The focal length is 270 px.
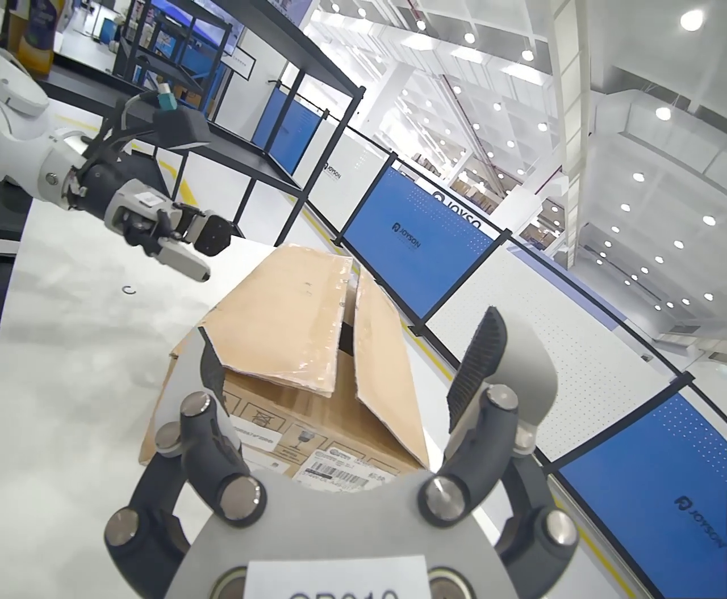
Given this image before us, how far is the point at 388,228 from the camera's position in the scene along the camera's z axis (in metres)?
2.92

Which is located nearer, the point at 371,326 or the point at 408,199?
the point at 371,326

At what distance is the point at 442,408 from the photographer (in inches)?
70.15

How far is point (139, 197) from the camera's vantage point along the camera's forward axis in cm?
27.4

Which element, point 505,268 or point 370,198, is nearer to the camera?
point 505,268

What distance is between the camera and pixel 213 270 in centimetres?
54.9

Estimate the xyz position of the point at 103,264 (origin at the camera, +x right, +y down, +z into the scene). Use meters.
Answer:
(-0.384, -0.060, 0.404)

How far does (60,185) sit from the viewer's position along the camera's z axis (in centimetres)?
24.0

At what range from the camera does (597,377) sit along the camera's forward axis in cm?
178.1

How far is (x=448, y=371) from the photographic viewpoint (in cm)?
225.8

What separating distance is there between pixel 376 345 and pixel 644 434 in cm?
234.3

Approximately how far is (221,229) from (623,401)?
244.8 centimetres

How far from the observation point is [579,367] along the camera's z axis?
6.077ft

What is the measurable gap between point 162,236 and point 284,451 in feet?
0.77

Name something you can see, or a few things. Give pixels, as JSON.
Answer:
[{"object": "tiny black C-shaped ring", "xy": [130, 291]}]

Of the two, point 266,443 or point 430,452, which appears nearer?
point 266,443

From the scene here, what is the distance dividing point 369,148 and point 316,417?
130.97 inches

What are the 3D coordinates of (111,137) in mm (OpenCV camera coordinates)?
(-239, -164, 250)
